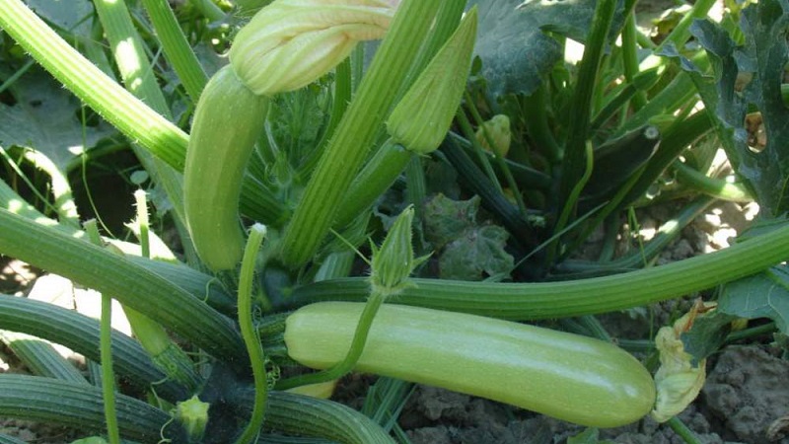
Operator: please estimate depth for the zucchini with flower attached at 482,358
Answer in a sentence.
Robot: I'd estimate 76.5 cm.
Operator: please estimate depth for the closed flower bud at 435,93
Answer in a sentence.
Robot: I'd estimate 74.4 cm.
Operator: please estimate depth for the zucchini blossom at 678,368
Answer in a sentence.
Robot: I'd estimate 79.6 cm.
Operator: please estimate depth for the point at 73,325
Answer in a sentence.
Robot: I'd estimate 83.0 cm.
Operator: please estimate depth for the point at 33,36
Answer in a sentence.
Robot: I'd estimate 79.6 cm.
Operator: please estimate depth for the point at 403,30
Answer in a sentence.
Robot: I'd estimate 72.3 cm.
